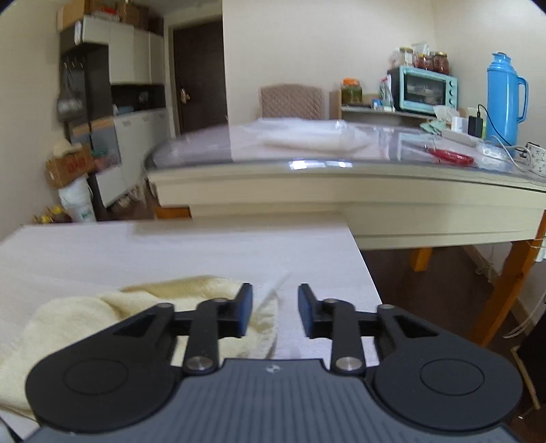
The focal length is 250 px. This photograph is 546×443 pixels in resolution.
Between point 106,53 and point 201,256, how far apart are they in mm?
2625

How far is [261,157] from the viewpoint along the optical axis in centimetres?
35.3

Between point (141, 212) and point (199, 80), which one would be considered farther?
point (199, 80)

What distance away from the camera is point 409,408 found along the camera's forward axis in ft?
0.120

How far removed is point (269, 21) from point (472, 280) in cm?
212.6

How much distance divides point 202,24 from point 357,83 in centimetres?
256.7

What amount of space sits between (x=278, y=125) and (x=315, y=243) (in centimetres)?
23.0

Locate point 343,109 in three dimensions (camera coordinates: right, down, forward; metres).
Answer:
(0.410, -0.725, 1.341)

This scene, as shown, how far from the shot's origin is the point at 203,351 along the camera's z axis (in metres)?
0.061

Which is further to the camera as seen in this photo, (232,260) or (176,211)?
(176,211)

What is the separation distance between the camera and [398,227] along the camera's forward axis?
38.8cm

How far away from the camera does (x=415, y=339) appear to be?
0.200 ft

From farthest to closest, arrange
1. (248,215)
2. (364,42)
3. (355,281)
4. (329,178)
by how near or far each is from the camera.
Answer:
(364,42), (248,215), (329,178), (355,281)

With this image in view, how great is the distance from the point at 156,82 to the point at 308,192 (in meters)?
3.193

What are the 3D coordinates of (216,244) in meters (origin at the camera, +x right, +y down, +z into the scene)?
(-0.075, 0.016, 0.322)

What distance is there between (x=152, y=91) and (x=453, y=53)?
3333mm

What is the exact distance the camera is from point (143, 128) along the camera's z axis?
242.8cm

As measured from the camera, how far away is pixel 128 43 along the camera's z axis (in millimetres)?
1784

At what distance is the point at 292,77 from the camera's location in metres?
1.489

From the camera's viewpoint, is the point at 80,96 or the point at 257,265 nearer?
the point at 257,265

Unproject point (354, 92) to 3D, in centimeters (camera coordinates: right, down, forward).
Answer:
(51.6, -90.1, 140.6)

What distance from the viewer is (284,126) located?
1.340 feet

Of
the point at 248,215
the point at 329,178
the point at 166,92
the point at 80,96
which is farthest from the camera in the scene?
the point at 166,92
